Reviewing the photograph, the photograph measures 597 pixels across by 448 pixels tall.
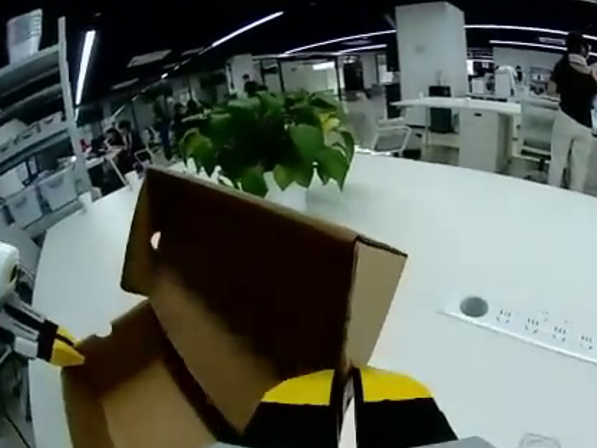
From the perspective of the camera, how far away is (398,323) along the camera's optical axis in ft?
1.152

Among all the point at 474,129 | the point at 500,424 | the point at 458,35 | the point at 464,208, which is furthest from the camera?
the point at 458,35

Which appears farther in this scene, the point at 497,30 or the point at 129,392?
the point at 497,30

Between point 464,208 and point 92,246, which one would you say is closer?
point 464,208

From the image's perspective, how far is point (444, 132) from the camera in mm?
3932

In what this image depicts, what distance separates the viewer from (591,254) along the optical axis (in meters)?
0.349

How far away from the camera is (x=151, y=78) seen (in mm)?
5258

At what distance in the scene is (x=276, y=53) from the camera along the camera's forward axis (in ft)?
17.948

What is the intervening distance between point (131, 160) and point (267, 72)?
3104 mm

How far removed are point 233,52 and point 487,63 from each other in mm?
5083

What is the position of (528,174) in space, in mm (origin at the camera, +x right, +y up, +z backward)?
(2190, 516, -2276)

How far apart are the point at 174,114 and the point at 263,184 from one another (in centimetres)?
591.9

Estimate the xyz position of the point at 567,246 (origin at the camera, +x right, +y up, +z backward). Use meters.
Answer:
(0.489, -0.036, -0.392)

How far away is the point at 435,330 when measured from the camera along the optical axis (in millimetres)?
324

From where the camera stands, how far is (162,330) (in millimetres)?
349

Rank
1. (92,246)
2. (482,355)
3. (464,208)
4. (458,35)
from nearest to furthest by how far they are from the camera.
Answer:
(482,355), (464,208), (92,246), (458,35)

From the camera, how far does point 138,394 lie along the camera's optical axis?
30.1cm

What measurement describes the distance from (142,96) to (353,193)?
610.2 cm

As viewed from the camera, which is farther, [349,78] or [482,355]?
[349,78]

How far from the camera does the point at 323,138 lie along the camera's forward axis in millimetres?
540

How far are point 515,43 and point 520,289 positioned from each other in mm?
6258

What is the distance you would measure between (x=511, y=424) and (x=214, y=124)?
609 millimetres

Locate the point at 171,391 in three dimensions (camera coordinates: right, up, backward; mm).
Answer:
(-163, -197, -305)
